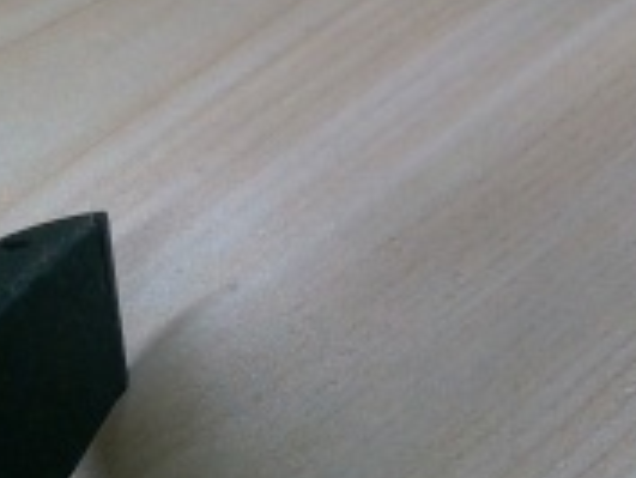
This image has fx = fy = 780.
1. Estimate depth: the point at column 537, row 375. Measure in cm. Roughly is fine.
10 cm or so.
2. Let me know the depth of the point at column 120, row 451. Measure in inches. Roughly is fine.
The point at column 120, row 451 sits about 4 in away.
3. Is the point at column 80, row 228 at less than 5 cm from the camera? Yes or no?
No.
